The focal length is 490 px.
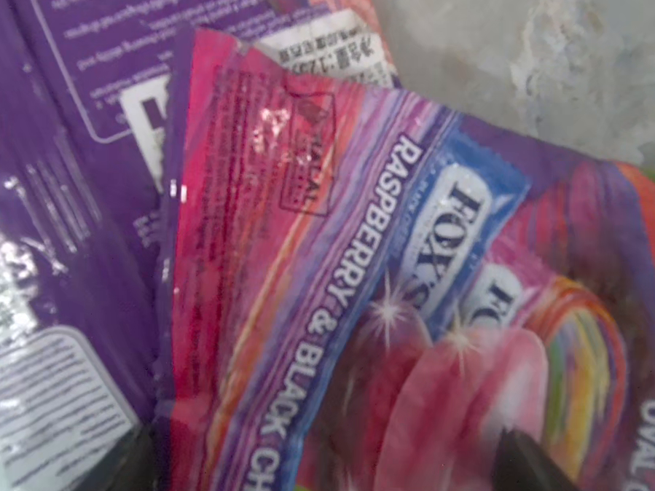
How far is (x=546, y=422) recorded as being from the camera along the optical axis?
9.7 centimetres

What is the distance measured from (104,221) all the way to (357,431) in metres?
0.06

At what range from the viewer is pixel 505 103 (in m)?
0.12

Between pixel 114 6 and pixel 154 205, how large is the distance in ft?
0.11

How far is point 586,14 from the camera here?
0.369ft

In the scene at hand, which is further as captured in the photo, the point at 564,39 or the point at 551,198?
the point at 564,39

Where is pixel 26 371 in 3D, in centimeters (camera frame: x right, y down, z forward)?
(-5.4, 2.0, 9.2)

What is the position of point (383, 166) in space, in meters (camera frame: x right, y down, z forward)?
(0.010, -0.013, 0.084)

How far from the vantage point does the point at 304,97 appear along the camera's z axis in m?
0.08

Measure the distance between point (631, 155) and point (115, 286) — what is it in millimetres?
122

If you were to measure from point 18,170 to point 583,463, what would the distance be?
0.12 metres

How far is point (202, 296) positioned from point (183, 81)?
0.114ft

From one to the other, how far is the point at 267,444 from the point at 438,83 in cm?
8.0

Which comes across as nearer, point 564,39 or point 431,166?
point 431,166

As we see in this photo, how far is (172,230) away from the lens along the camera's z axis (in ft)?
0.28

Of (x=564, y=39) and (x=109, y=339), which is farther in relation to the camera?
(x=564, y=39)

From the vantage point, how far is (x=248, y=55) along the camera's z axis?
0.270ft

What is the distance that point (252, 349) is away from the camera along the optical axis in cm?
8.7

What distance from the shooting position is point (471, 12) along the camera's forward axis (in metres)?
0.11

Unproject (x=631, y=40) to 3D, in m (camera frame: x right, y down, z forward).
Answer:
(0.075, -0.048, 0.115)

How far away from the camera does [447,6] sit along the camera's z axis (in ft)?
0.35
